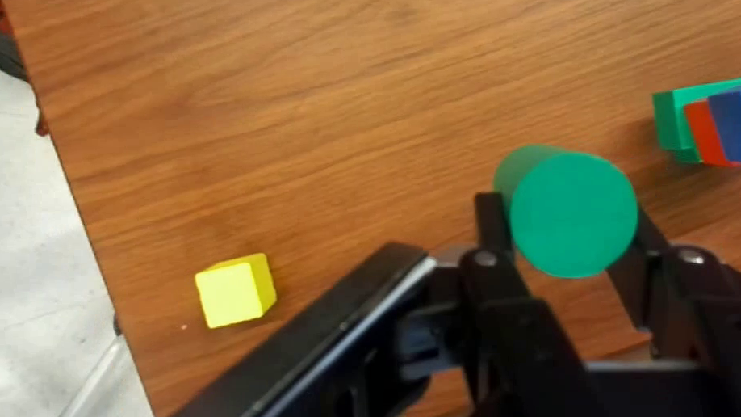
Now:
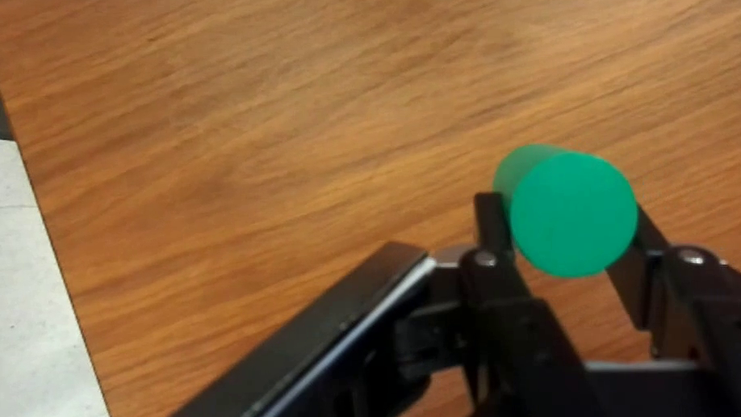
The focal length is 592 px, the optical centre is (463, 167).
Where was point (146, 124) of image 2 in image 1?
[126, 54]
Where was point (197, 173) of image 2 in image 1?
[166, 95]
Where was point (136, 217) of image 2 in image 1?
[118, 125]
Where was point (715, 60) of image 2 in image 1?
[555, 36]
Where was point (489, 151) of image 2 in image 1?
[387, 92]
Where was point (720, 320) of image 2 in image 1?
on the gripper
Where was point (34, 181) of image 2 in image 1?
[39, 93]
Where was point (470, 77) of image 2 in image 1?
[376, 36]
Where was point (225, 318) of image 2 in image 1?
[187, 203]
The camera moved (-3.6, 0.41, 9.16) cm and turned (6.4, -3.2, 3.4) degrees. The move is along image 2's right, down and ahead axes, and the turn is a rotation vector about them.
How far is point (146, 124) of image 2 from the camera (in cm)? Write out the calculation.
Same point in image 1: (126, 54)
Lens distortion: small
Corrected for the turn = (126, 54) rotated by (-6.4, 3.2, -3.4) degrees = (169, 142)
Disparity in x = 169 − 146 = 23 px
Pixels from centre = 169 − 463 = -294 px
Depth = (focal length × move right − pixels from centre × move ahead) ÷ disparity = (592 × (-3.6) − (-294) × 9.16) ÷ 23 = (-2131.2 − (-2693.04)) ÷ 23 = 561.84 ÷ 23 = 24.4 cm
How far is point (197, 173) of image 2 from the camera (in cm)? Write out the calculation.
Same point in image 1: (166, 95)
Lens distortion: small
Corrected for the turn = (166, 95) rotated by (-6.4, 3.2, -3.4) degrees = (206, 179)
Disparity in x = 206 − 197 = 9 px, too small to triangulate
Depth by eye ≈ 24.9 cm
